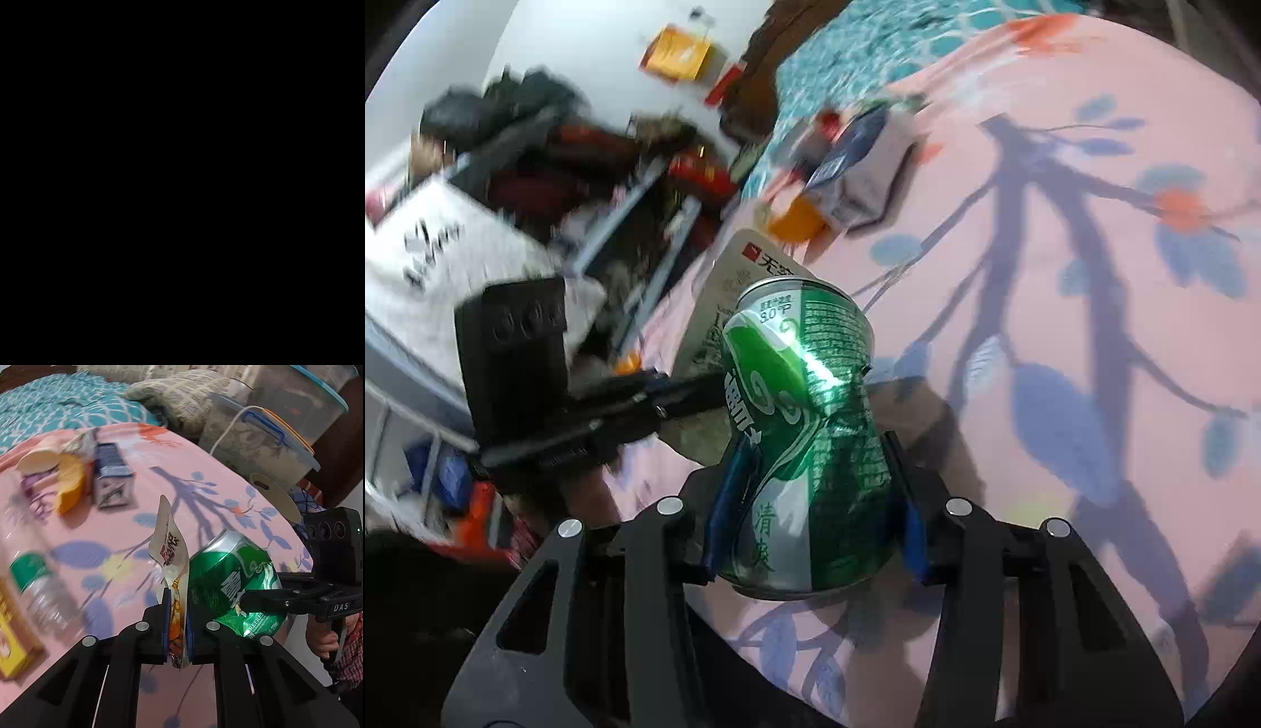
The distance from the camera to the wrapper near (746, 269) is 0.17 m.
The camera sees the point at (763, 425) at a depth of 0.10 m.
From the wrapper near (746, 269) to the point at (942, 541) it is 0.15 m.
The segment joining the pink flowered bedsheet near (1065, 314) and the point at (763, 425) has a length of 0.11 m.
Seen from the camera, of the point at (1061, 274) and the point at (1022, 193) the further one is the point at (1022, 193).
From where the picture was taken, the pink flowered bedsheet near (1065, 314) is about 0.10 m away.
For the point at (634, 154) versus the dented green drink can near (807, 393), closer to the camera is the dented green drink can near (807, 393).
